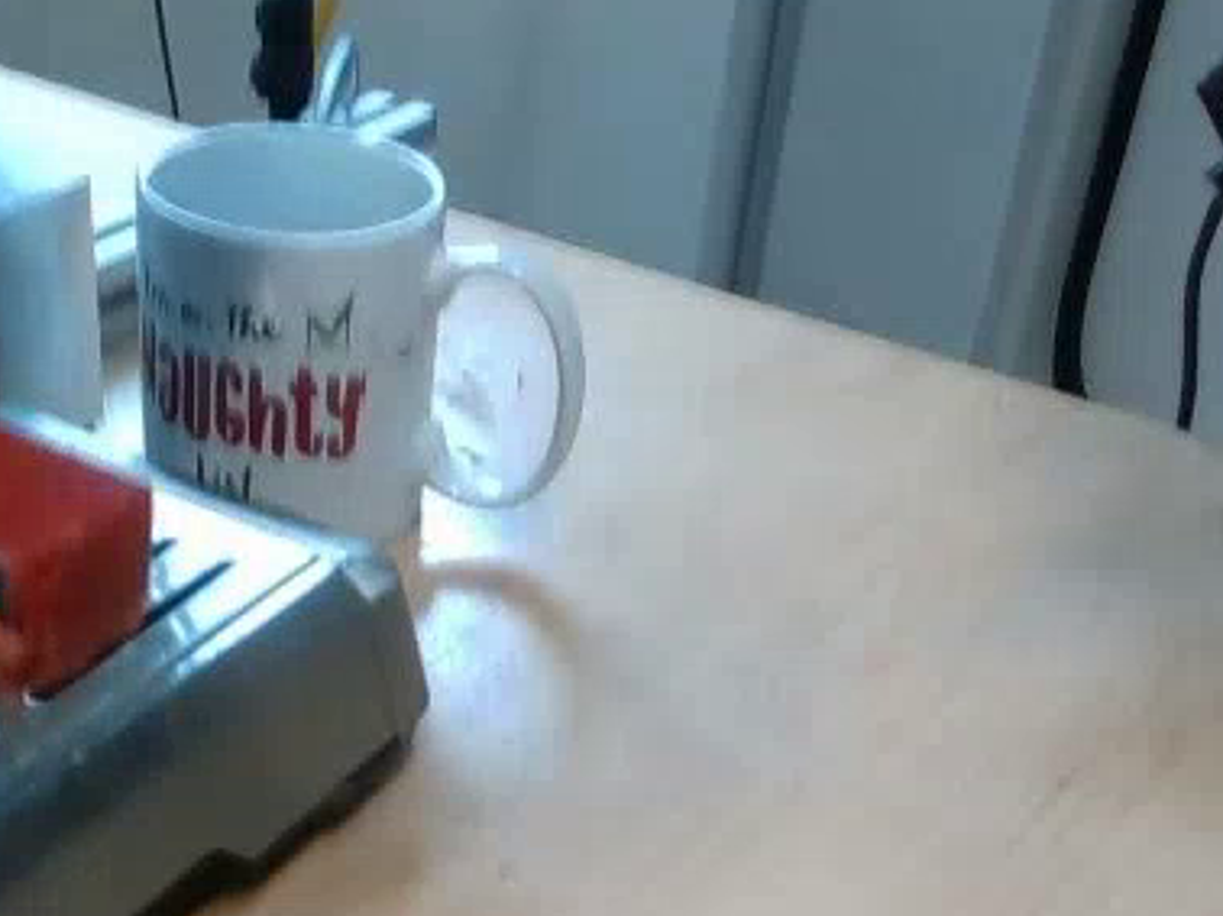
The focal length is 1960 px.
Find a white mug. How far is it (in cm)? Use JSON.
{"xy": [296, 279], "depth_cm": 47.9}
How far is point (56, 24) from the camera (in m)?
1.452
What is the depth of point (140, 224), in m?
0.491
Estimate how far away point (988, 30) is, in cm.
116.2
